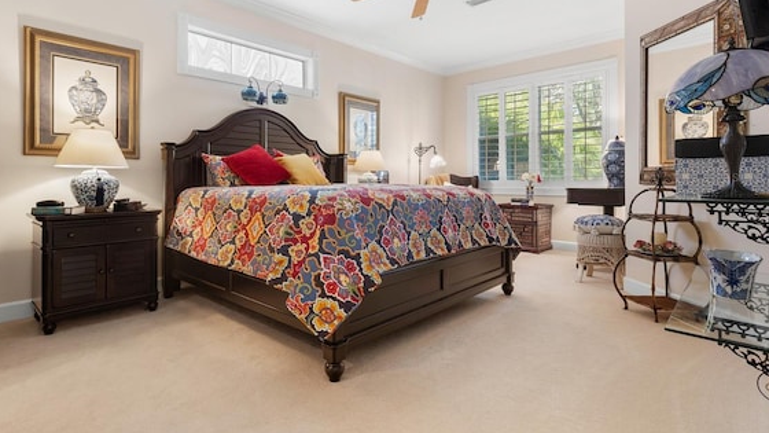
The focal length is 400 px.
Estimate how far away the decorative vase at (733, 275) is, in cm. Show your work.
Edges: (706, 259), (761, 259)
Real size ≈ 17.5 cm
Size in the image = 761 - 706 = 55 px
Depth = focal length * real size / size in the image = 400 * 17.5 / 55 = 127.3 cm
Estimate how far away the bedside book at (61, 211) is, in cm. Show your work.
Edges: (30, 212), (85, 210)
Real size ≈ 36.7 cm
Size in the image = sqrt((85 - 30)^2 + (212 - 210)^2) = 55 px
Depth = focal length * real size / size in the image = 400 * 36.7 / 55 = 266.9 cm
